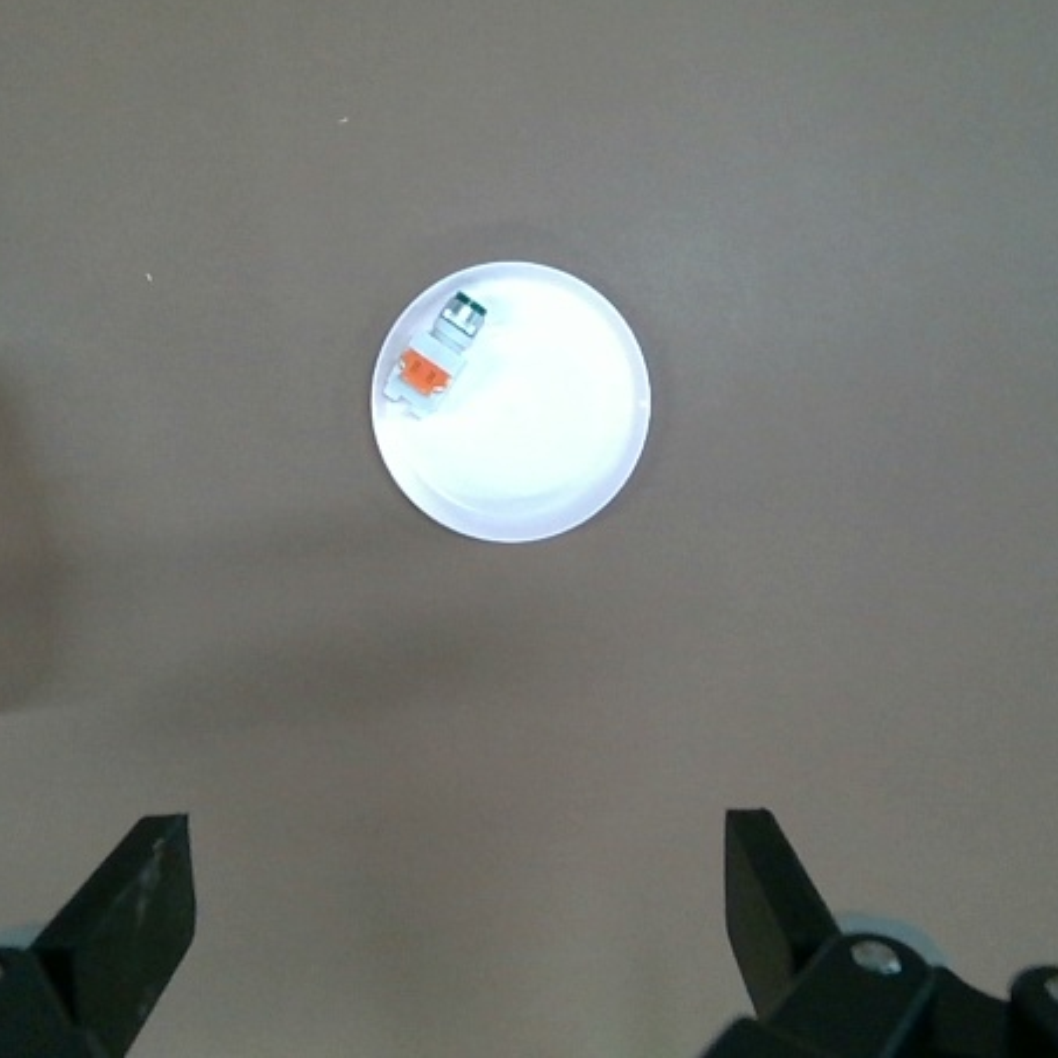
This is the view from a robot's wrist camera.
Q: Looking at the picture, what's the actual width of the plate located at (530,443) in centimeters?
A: 18.3
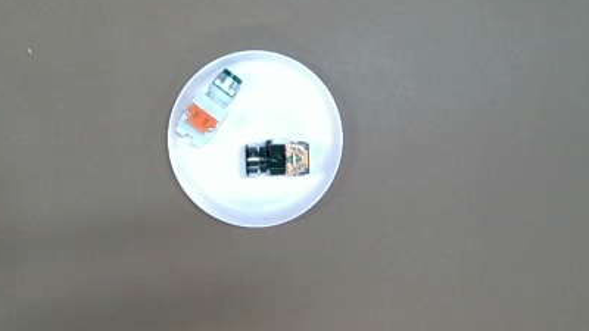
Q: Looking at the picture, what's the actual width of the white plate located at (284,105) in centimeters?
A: 18.4
